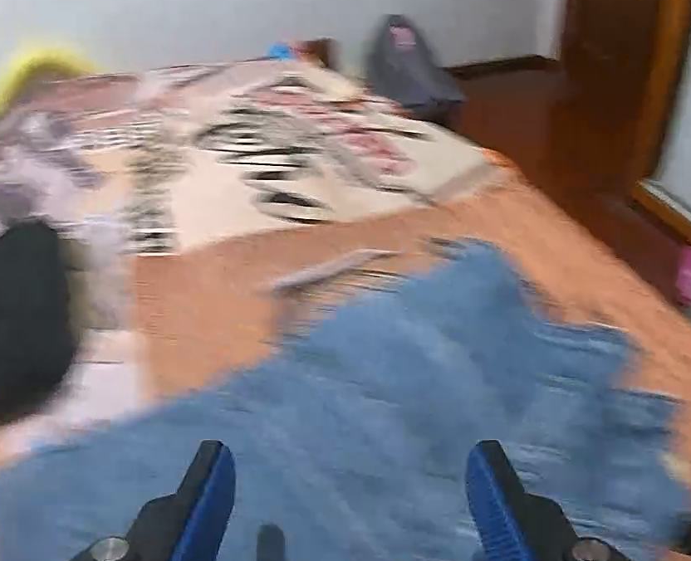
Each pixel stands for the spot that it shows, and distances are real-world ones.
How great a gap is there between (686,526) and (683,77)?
1.340 meters

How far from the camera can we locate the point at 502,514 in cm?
8.6

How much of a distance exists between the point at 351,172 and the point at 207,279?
0.196 meters

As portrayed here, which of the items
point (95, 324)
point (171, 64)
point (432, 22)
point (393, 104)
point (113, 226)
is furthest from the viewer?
point (432, 22)

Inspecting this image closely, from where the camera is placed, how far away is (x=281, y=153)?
51.7cm

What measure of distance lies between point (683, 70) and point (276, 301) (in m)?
1.286

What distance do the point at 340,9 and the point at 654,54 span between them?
1.205 m

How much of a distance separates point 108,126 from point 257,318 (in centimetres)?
47.6

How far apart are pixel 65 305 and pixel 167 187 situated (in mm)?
171

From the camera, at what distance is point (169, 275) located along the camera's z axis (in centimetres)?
39.4

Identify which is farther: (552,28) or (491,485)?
(552,28)

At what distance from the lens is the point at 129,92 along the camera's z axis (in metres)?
0.727

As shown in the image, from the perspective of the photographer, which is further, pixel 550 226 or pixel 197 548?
pixel 550 226

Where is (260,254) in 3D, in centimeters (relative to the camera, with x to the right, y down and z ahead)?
(-7.1, -2.2, 42.3)

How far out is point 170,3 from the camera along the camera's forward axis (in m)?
1.366

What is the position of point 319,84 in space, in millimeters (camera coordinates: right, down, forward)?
(-36, -271, 668)

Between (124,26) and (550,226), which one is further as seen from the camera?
(124,26)

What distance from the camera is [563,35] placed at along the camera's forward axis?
199.7 cm

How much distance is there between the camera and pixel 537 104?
1913mm

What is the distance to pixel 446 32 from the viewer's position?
1924mm

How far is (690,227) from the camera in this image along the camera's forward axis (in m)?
1.191

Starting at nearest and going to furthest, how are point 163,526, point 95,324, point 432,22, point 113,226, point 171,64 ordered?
point 163,526
point 95,324
point 113,226
point 171,64
point 432,22

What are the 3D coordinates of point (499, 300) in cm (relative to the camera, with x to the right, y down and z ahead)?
(7.2, 0.9, 23.1)
